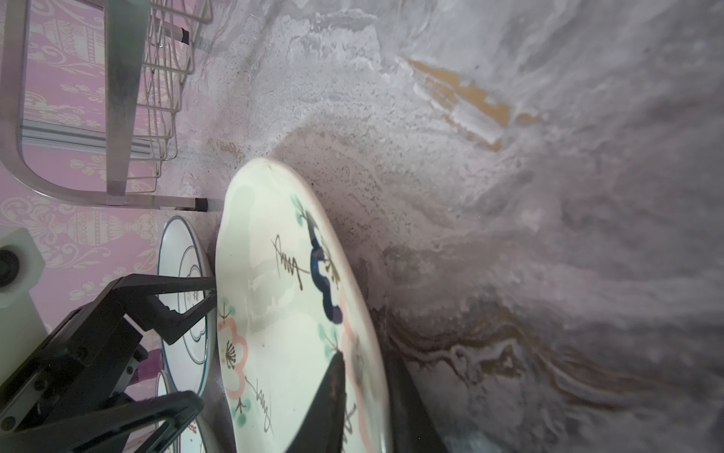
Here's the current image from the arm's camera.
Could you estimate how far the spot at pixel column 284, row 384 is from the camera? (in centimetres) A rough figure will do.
roughly 16 cm
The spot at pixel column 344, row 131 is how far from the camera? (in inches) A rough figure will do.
roughly 5 in
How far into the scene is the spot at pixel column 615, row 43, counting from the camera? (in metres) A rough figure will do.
roughly 0.06 m
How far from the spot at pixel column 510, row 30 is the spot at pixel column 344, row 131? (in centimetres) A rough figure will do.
roughly 8 cm
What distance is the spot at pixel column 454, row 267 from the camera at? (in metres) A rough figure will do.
roughly 0.09 m
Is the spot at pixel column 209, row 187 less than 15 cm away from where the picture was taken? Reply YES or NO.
NO
